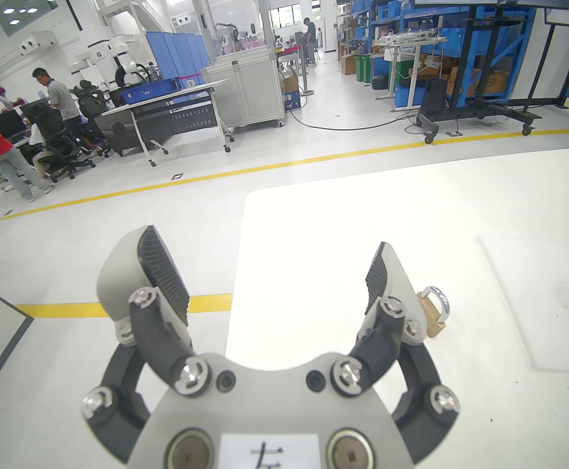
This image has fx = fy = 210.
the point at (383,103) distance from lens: 116 inches
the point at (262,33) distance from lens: 102 inches
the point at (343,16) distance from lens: 218 inches
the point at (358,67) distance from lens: 160 inches
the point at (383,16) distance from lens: 145 inches
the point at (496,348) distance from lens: 9 inches
